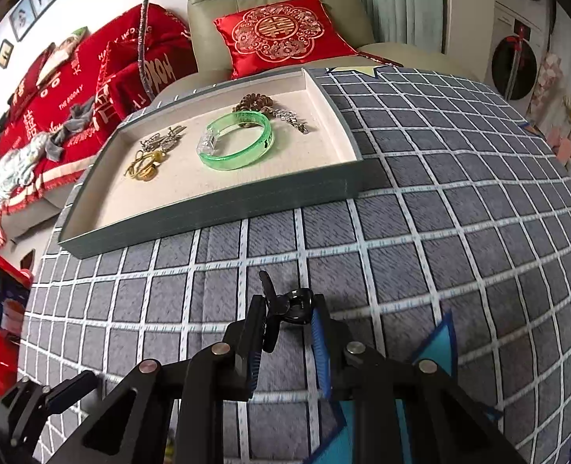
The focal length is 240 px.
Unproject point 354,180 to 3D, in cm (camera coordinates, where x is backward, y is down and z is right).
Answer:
(-15.7, -3.5, 4.6)

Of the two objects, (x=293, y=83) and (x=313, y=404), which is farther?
(x=293, y=83)

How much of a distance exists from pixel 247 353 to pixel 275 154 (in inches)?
6.97

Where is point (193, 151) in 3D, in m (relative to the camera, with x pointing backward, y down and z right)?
(-0.239, -0.088, -0.099)

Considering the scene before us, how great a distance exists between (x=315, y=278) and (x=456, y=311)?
0.093m

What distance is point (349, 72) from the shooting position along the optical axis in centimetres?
32.1

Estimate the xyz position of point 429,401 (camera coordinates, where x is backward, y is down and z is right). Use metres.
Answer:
(-0.047, 0.048, 0.042)

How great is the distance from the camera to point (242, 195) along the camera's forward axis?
0.155 metres

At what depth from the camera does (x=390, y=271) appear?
0.138 metres

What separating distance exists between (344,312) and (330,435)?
0.072 meters

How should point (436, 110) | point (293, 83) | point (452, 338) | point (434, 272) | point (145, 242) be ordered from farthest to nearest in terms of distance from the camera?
point (293, 83), point (436, 110), point (145, 242), point (434, 272), point (452, 338)

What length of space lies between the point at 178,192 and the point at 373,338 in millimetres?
197

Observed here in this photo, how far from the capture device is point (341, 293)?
0.136 m

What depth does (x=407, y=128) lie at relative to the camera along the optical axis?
8.47 inches

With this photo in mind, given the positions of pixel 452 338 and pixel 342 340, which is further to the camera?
pixel 452 338

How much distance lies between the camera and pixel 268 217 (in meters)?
0.177

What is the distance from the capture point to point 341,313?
0.130 metres

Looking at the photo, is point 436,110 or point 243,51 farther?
point 243,51

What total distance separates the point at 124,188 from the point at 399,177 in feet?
0.937

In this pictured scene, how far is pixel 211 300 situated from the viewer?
147 mm

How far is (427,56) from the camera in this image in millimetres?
508

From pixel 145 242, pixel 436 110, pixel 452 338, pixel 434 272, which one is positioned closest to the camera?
pixel 452 338

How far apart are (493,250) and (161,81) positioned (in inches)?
46.96
